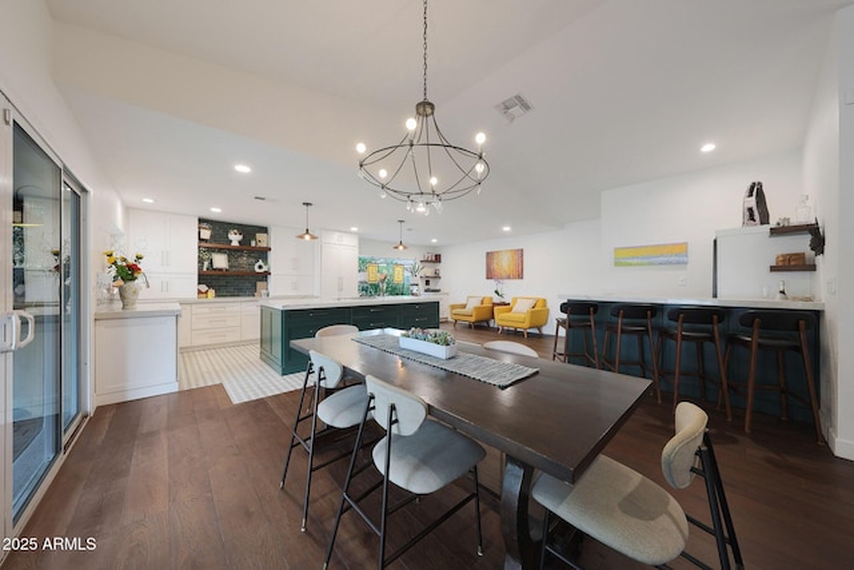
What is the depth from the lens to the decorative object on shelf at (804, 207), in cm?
279.5
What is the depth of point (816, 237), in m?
2.432
